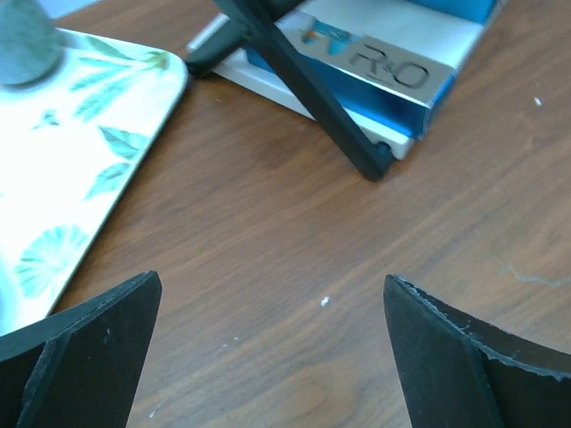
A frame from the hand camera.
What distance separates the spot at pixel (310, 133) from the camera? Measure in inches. approx. 14.6 inches
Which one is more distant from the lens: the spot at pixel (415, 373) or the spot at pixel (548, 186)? the spot at pixel (548, 186)
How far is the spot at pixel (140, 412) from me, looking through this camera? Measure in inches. approx. 11.0 inches
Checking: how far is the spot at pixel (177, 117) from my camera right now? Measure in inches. approx. 15.7 inches
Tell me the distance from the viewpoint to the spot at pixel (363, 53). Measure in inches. approx. 12.5 inches
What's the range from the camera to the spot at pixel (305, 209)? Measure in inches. approx. 13.3 inches
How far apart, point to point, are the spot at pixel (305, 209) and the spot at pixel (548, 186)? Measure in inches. approx. 8.1 inches
